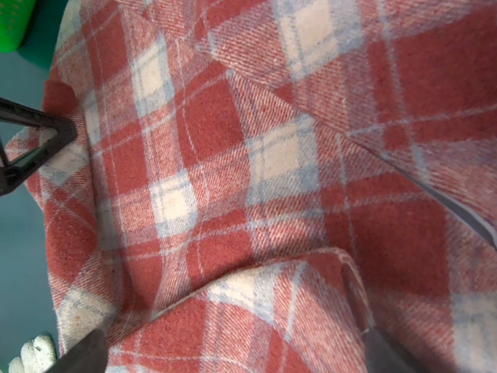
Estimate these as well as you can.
> As pictured, are the gripper fingers to the right or the left of the cloth at <264, 88>?
left
> Looking at this image, if the gripper moves 3.1 in forward, will the fingertips travel beyond the cloth at <264, 88>?
no
> Looking at the photo, should the gripper move up or down to decrease its distance from the cloth at <264, 88>?
up
